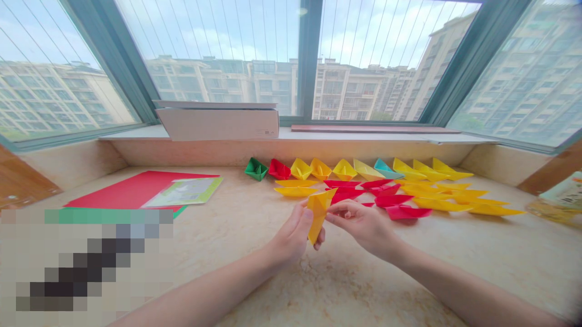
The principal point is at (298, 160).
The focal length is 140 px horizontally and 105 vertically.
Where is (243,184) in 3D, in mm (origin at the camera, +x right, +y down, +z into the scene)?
(-185, 108, 487)

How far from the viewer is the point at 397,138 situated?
600 millimetres

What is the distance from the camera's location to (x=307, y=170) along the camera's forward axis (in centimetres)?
55.2

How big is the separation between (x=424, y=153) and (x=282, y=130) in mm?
650

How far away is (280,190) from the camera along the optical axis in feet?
1.428

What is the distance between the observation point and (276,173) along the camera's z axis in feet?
1.781

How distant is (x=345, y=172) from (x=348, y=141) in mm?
167

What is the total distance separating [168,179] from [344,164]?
2.128 ft

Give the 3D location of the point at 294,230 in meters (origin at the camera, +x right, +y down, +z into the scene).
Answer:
(-0.006, 0.144, 0.225)

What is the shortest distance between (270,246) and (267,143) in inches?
17.44

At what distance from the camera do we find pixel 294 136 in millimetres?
579

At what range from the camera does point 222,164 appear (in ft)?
2.057

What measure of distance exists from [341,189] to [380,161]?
29.5cm

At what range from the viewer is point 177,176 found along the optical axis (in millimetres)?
520

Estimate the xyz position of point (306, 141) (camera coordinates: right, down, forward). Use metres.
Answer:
(0.032, -0.100, 0.571)

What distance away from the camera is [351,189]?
17.87 inches

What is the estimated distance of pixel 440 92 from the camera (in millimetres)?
764
